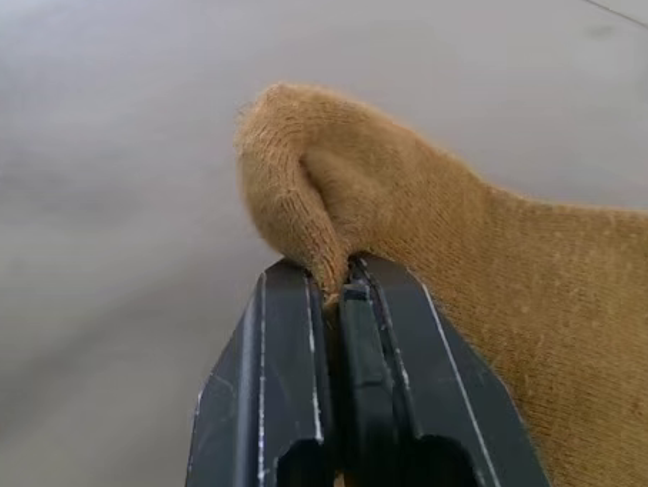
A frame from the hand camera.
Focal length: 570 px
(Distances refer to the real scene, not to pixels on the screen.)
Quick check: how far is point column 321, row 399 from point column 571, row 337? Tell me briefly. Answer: They're about 6.1 cm apart.
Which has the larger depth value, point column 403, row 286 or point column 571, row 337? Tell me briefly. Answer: My answer is point column 571, row 337.
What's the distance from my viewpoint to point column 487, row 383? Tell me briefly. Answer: The depth is 6.6 cm.
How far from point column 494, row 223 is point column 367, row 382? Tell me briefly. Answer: It's about 6.0 cm.
